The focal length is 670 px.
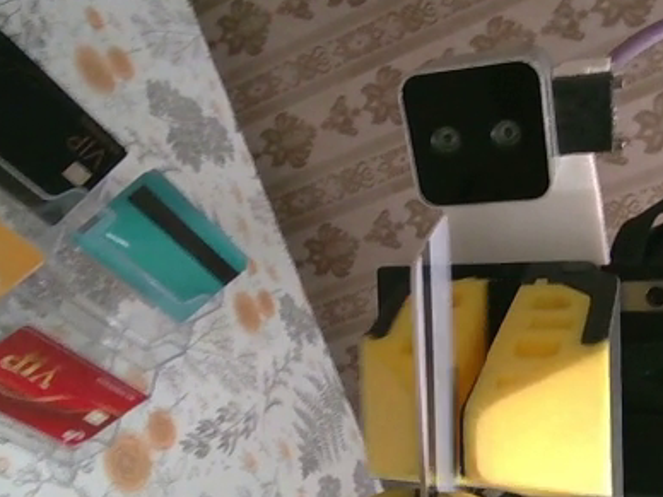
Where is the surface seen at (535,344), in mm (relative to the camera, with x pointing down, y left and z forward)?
(21, -45, 143)

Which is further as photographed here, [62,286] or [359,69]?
[359,69]

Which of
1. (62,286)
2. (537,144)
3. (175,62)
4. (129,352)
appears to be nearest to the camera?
(537,144)

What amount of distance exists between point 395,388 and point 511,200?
82 mm

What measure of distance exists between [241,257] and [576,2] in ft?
1.585

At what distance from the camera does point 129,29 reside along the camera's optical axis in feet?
2.035

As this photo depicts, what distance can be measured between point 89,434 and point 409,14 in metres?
0.553

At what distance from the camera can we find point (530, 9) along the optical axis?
0.696m

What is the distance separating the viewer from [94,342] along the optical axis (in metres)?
0.366

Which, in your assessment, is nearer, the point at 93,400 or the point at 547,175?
the point at 547,175

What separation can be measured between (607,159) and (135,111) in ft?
1.532

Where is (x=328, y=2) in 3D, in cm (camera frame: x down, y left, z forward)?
(-27.8, 0.1, 77.2)

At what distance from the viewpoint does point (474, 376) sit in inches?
6.16

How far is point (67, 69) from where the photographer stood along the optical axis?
1.723 ft

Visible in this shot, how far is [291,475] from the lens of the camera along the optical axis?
59.5 centimetres

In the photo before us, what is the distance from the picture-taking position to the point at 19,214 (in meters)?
0.330

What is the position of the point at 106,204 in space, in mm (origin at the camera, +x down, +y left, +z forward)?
(-22, 115, 360)

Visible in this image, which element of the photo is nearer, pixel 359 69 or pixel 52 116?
pixel 52 116

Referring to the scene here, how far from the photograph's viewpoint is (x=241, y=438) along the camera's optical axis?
0.552 meters

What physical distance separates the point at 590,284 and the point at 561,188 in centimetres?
4.2

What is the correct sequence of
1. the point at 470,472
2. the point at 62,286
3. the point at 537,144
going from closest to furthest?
1. the point at 470,472
2. the point at 537,144
3. the point at 62,286

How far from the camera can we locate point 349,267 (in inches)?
31.71

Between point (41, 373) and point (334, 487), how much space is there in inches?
14.98
